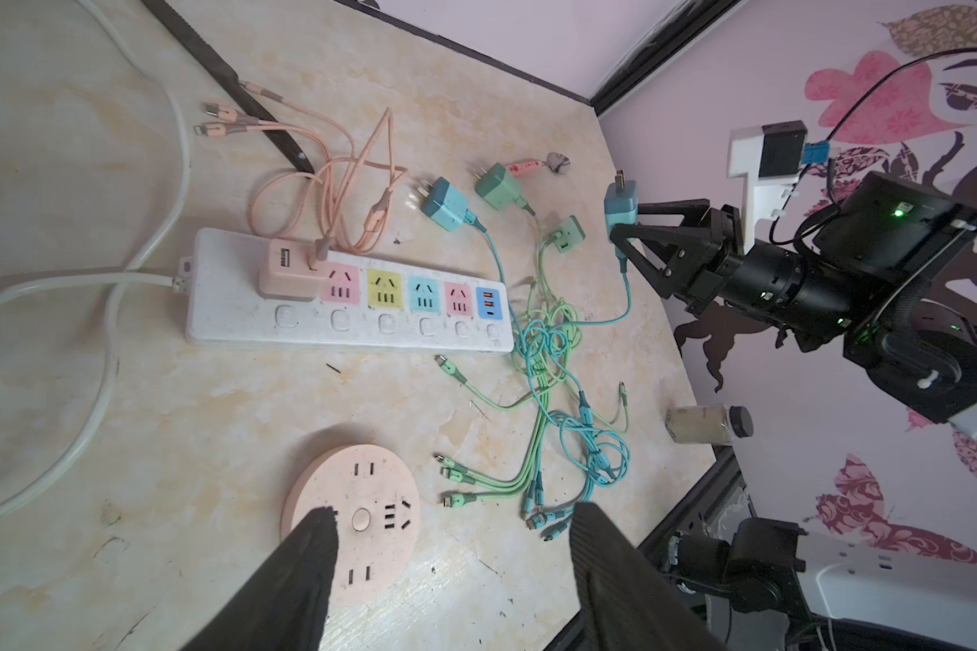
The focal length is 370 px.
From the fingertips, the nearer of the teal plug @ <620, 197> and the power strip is the power strip.
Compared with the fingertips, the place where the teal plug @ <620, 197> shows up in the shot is higher.
